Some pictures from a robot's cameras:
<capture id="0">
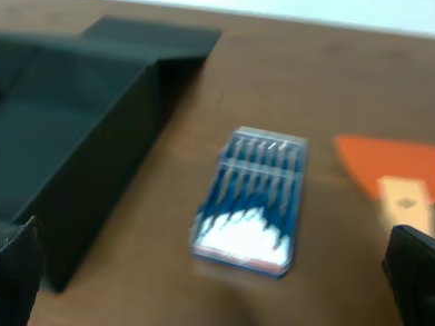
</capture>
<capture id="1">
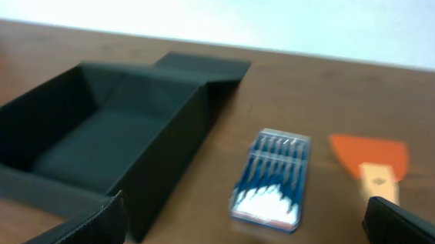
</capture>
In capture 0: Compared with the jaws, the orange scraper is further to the right in the image.
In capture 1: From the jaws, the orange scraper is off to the right as seen in the photo.
